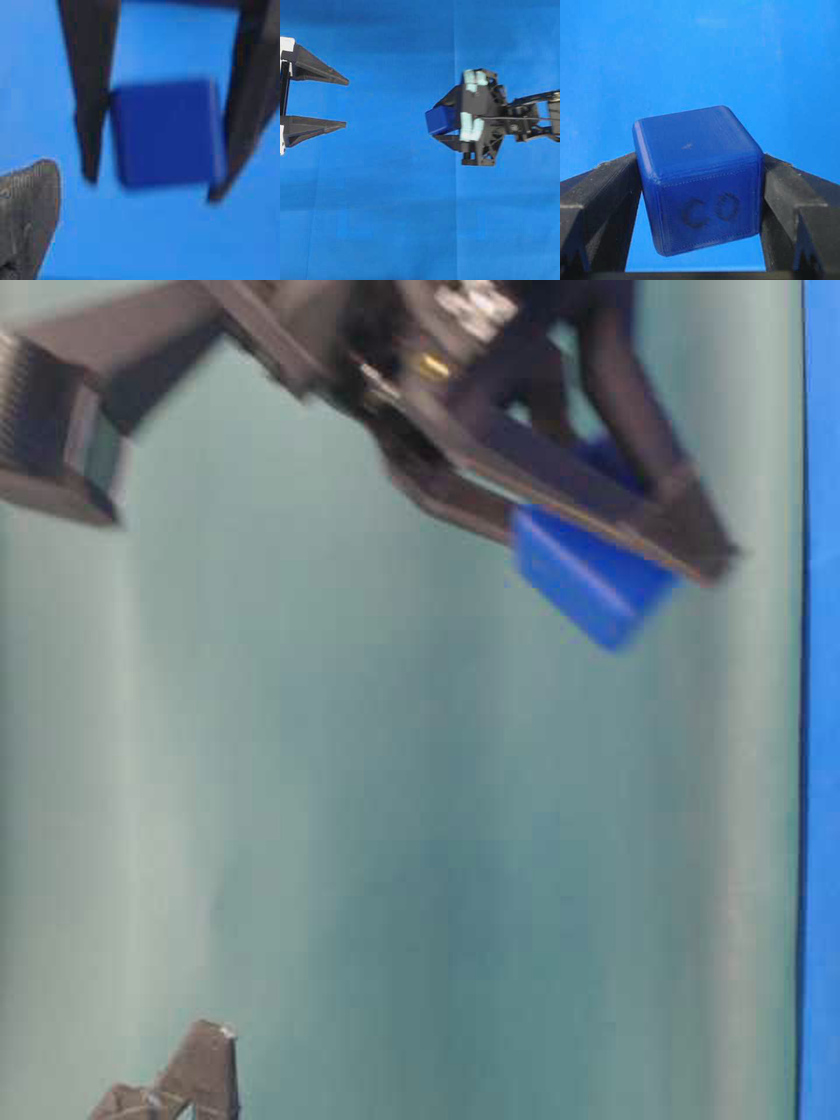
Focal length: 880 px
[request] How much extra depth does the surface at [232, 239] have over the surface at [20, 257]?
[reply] 369 mm
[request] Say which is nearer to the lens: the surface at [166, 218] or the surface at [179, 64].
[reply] the surface at [166, 218]
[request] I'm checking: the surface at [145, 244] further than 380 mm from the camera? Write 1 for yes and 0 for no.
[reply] 1
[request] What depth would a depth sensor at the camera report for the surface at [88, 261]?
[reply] 503 mm
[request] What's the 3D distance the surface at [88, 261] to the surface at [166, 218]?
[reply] 55 mm
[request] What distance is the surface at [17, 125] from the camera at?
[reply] 575 mm
